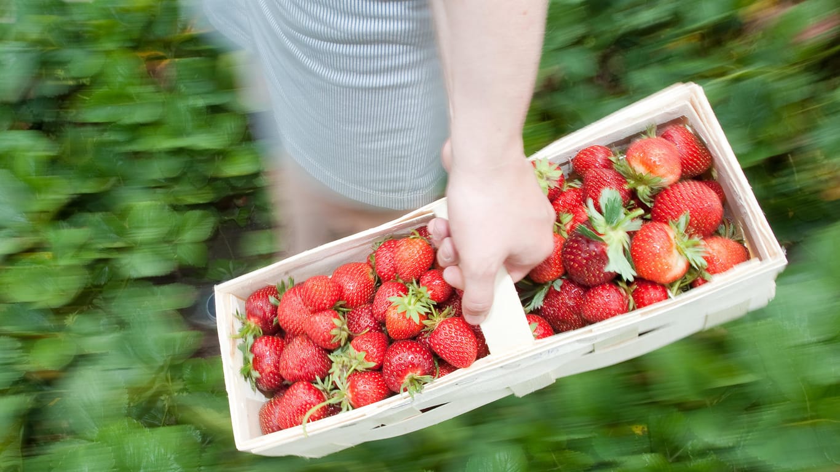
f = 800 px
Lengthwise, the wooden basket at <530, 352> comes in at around 36.4 cm.
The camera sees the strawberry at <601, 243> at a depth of 49.6 cm.
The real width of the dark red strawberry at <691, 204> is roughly 3.2 cm.
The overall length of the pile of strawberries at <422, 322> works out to 33.2 cm.
